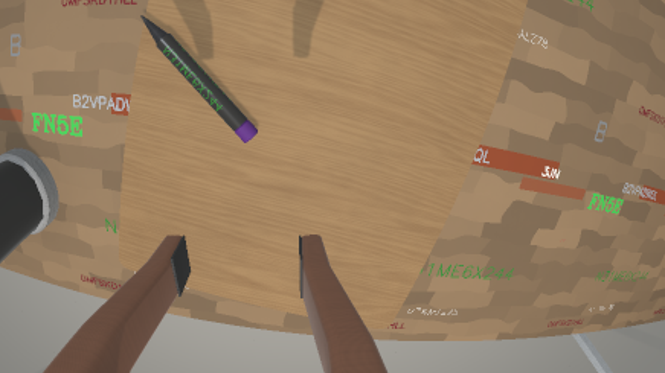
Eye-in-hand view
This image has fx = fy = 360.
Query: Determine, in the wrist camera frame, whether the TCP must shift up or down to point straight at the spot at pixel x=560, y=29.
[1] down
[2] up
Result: 2
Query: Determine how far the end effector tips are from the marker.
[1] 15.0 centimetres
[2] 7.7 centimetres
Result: 1
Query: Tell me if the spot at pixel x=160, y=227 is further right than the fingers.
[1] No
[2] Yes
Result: 1
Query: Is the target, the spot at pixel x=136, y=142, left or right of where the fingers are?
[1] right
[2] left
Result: 2
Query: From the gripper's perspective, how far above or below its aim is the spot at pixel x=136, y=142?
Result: Up by 1.6 centimetres
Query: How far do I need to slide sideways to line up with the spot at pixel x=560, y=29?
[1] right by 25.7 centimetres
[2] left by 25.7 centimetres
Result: 1
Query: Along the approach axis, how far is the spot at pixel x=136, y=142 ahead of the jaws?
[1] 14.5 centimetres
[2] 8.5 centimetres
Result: 1
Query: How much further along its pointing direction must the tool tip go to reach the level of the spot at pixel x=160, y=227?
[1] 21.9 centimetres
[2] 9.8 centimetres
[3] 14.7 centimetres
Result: 3
